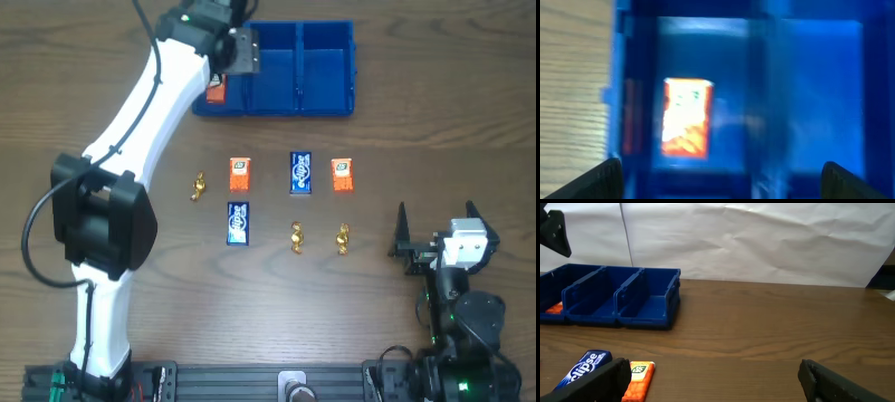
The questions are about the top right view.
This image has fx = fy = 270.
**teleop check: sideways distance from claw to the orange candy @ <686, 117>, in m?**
Maybe 0.029 m left.

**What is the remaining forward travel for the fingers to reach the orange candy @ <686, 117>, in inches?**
About 4.5 in.

